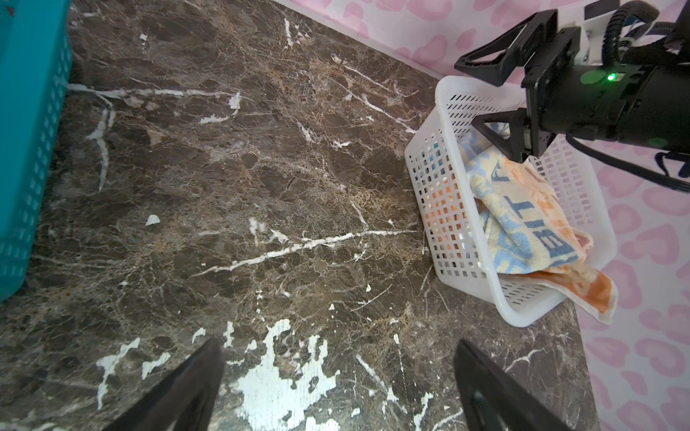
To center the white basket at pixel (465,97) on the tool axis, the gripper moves 17.1 cm right and 7.5 cm up.
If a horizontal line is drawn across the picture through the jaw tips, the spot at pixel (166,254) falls above it.
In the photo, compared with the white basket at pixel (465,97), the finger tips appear lower.
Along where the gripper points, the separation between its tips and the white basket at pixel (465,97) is 27.7 cm.
